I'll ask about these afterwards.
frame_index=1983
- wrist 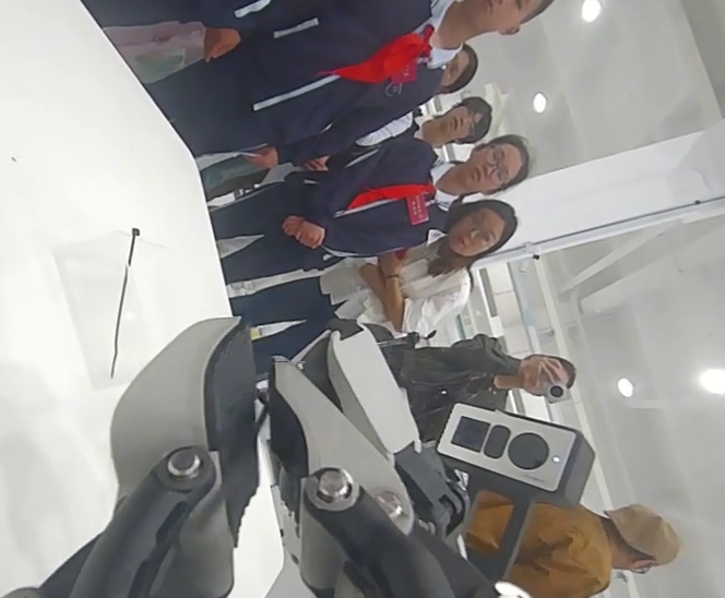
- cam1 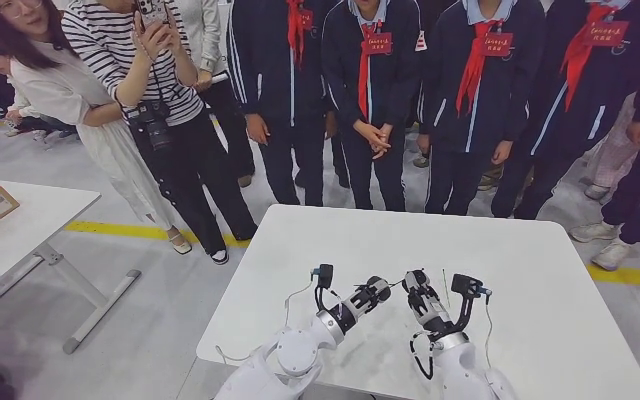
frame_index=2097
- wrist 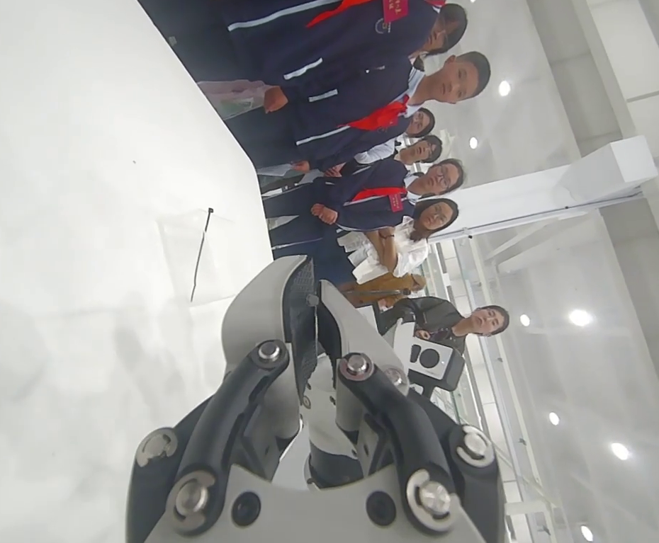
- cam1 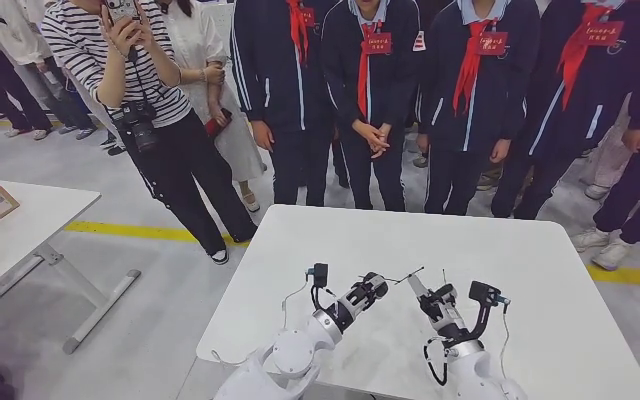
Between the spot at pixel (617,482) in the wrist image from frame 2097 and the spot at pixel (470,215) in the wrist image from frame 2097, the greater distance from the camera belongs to the spot at pixel (617,482) in the wrist image from frame 2097.
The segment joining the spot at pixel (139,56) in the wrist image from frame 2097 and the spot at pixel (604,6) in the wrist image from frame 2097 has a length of 328.2 centimeters.
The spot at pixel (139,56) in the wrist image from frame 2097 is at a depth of 31.5 centimeters.
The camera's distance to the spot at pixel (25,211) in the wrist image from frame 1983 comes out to 25.5 centimeters.
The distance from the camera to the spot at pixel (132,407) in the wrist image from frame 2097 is 23.1 centimeters.
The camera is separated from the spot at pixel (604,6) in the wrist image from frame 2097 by 227.8 centimeters.
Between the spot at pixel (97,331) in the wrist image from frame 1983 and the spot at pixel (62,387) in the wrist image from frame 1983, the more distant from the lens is the spot at pixel (97,331) in the wrist image from frame 1983.
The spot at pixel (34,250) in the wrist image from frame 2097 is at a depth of 16.9 centimeters.
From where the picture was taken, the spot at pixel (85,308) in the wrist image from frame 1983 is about 29.9 centimeters away.
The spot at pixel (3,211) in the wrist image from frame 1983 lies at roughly 23.4 centimeters from the camera.
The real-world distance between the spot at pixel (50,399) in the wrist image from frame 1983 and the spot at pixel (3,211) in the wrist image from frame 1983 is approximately 11.0 centimeters.
